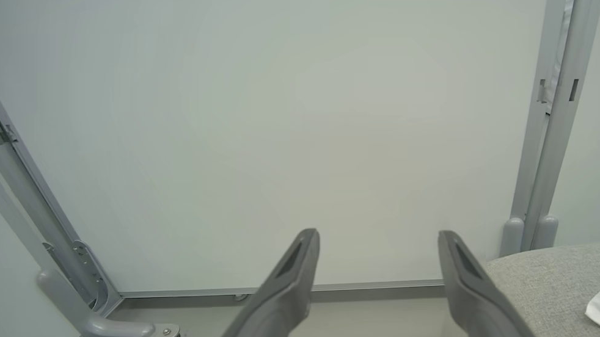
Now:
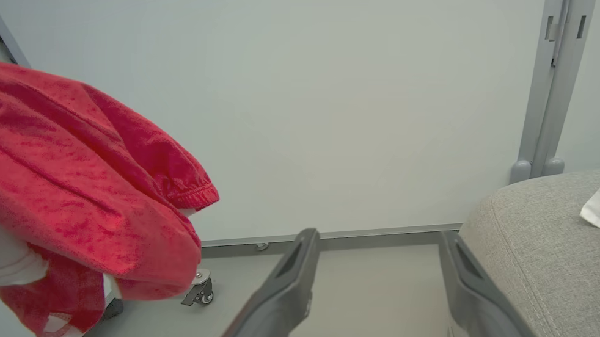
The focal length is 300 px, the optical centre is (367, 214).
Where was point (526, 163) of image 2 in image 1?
[519, 221]
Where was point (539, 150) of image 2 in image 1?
[533, 206]
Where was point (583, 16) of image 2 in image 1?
[576, 80]
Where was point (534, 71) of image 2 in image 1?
[527, 131]
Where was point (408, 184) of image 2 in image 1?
[397, 237]
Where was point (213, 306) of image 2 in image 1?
out of view
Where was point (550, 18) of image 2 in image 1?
[542, 80]
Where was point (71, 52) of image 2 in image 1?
[46, 93]
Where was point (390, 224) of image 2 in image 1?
[378, 278]
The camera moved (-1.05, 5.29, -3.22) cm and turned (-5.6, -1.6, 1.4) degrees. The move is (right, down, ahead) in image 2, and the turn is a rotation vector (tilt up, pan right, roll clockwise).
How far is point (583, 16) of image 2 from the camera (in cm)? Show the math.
Match in image 1: (576, 80)
Lens distortion: too large to triangulate
Depth ≈ 47.7 cm
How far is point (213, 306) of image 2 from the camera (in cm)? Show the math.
Match in image 1: out of view, so can't triangulate
Depth ≈ 70.1 cm
